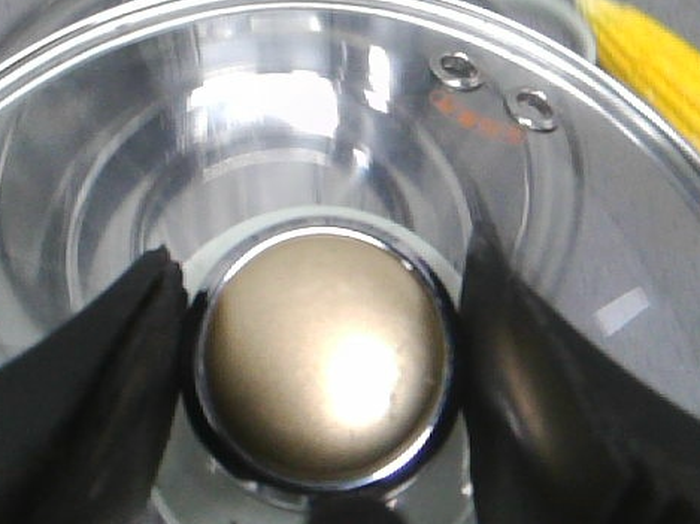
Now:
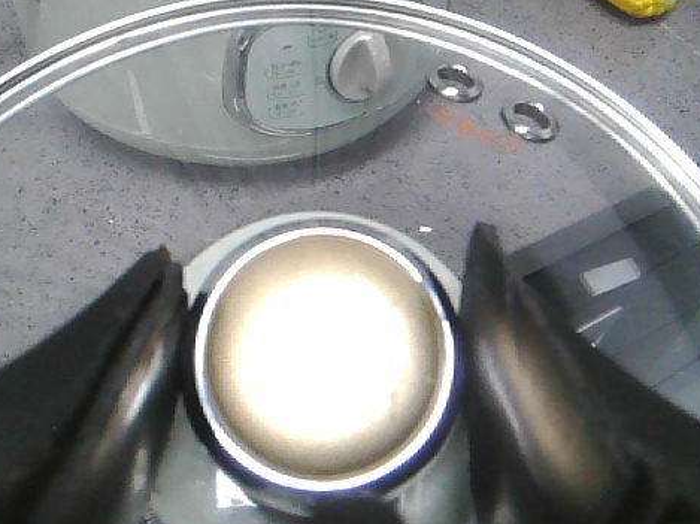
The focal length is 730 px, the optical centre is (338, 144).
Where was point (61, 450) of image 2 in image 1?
on the gripper
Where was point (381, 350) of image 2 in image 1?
moved
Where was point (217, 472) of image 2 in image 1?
moved
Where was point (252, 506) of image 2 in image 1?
moved
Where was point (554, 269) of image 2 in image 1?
out of view
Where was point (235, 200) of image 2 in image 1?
out of view
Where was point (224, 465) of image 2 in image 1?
moved
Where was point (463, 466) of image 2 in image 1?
moved
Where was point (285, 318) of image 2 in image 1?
moved
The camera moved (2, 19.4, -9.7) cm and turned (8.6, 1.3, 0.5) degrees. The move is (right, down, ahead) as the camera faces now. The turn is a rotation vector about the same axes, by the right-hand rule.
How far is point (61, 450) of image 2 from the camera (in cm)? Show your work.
Same point in image 1: it moves with the camera, so can't triangulate
Depth ≈ 7.1 cm
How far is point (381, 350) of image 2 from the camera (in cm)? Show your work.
Same point in image 1: it moved, so can't triangulate
Depth ≈ 10.6 cm
